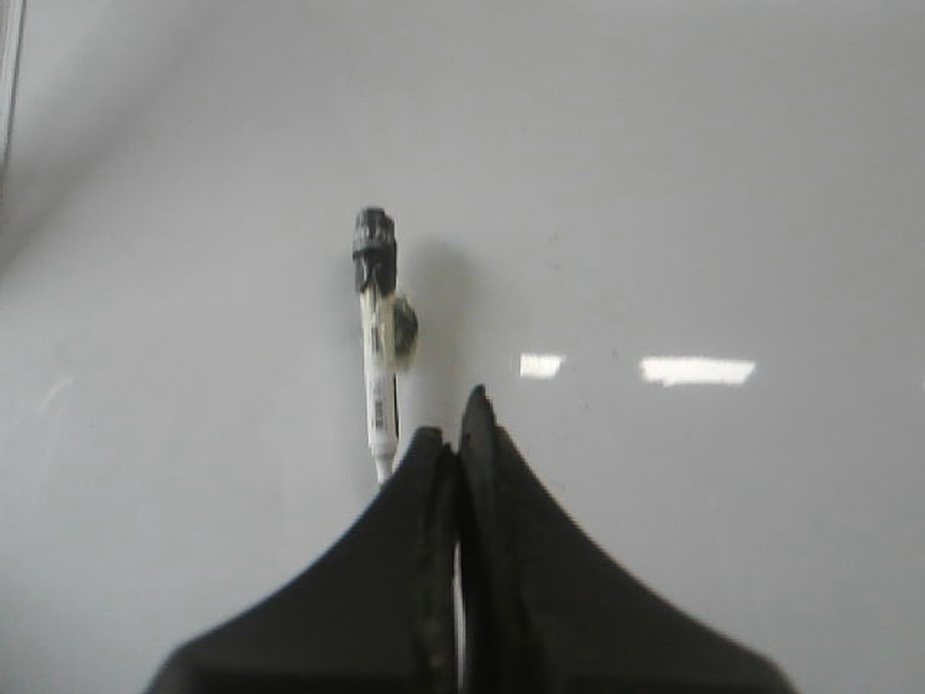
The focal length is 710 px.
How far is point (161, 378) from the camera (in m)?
0.359
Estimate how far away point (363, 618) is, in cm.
6.2
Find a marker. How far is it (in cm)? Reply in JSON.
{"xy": [373, 237], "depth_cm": 33.3}
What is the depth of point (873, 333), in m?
0.359
